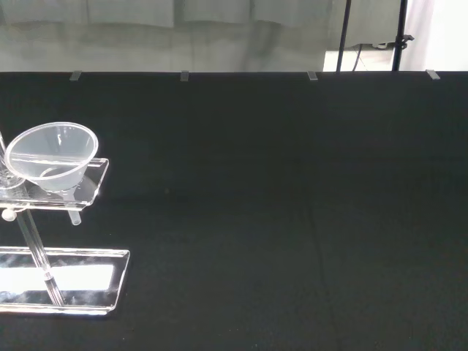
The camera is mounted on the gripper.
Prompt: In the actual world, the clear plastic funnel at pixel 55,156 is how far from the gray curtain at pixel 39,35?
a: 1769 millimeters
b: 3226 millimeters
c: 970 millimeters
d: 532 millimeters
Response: c

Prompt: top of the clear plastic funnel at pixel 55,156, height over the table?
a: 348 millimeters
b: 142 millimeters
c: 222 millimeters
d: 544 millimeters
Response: c

